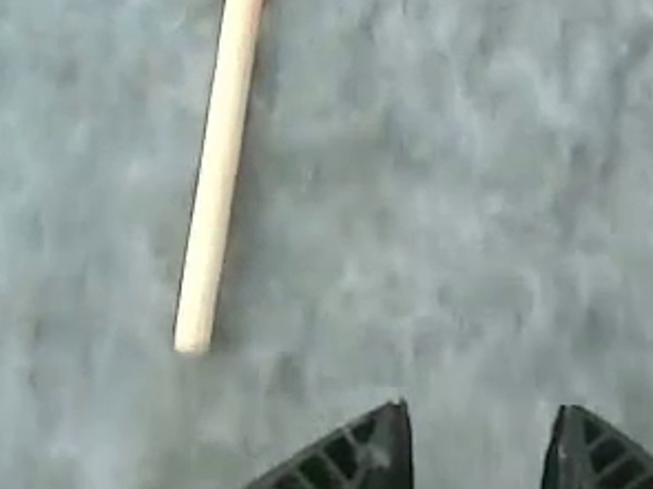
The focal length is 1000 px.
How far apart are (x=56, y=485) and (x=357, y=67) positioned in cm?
9.0

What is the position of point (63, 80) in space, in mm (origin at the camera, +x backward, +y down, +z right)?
(-187, -29, -45)

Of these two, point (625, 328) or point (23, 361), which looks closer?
point (625, 328)

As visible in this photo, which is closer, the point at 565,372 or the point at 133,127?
the point at 565,372

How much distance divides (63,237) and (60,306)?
0.01 meters

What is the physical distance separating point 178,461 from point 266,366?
0.02 m

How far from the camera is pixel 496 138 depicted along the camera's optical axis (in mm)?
167

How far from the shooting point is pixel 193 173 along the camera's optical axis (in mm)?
180

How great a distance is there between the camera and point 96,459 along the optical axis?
0.599 ft

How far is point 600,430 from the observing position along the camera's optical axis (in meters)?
0.12

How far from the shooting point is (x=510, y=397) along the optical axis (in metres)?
0.17

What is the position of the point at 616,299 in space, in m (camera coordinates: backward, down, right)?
(-0.161, 0.009, 0.048)

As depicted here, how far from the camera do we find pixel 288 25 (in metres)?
0.18

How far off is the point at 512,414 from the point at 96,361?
0.241 ft

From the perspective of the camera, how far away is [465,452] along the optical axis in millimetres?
166

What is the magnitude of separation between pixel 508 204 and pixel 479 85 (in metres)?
0.02

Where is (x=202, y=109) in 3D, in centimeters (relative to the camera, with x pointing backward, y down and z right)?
(-18.0, -2.3, -2.1)

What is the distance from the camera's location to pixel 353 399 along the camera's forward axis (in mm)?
171

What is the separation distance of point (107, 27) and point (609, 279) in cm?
9.8

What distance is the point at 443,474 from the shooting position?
167 millimetres

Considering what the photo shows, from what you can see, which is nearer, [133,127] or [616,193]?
[616,193]
